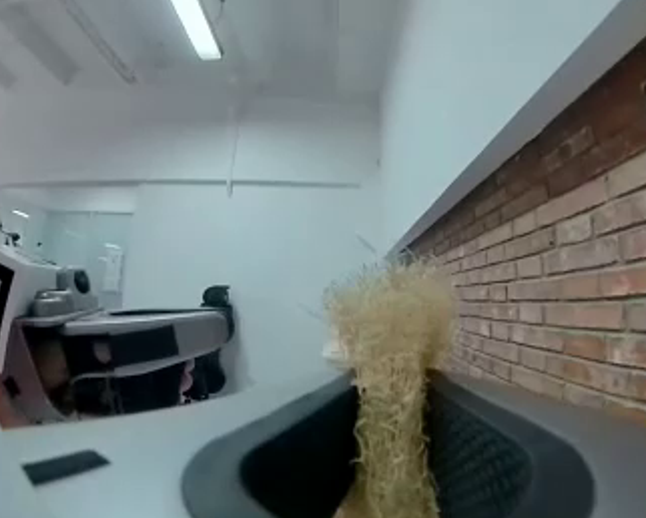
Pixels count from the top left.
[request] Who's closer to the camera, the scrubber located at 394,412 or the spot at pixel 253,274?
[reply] the scrubber located at 394,412
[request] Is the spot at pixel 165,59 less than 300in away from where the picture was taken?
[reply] yes
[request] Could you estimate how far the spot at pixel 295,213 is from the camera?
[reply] 282.2cm
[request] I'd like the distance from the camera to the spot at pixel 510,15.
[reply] 44.0cm
